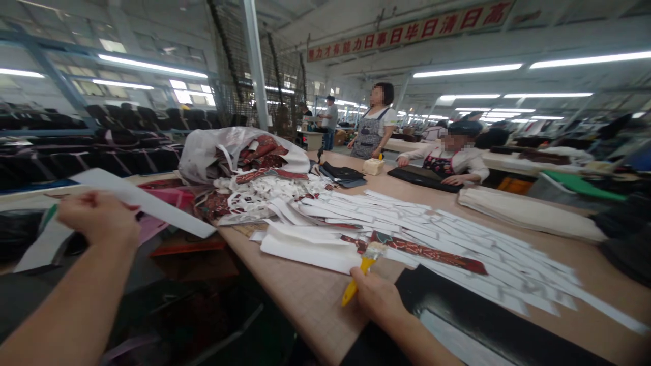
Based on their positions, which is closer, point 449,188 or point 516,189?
point 449,188

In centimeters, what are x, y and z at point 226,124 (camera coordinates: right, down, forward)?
(-89.4, -72.1, 141.3)

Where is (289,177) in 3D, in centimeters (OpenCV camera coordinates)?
(-14.7, -4.3, 61.8)

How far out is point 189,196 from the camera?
628 millimetres

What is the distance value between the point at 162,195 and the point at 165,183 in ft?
0.51

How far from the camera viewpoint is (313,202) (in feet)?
2.04

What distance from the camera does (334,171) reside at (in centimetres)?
96.0

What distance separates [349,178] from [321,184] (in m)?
0.23

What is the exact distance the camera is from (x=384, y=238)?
48.6 centimetres

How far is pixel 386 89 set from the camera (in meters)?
1.39

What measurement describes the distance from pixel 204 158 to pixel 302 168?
36.5 cm

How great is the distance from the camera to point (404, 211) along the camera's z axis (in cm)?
63.7

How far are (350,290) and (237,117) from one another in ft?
5.64

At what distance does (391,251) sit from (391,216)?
0.600 ft

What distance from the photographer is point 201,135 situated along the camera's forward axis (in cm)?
54.4

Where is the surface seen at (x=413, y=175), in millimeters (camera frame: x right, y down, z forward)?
(556, -83, 1023)

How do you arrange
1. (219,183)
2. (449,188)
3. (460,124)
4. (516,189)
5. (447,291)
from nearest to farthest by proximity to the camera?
(447,291) < (219,183) < (449,188) < (460,124) < (516,189)

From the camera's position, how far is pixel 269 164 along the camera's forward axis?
0.68m

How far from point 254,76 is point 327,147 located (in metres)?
3.45

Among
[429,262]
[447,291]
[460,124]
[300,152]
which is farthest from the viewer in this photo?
[460,124]

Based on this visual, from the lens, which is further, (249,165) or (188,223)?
(249,165)

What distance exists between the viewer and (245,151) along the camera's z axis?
64.6 centimetres
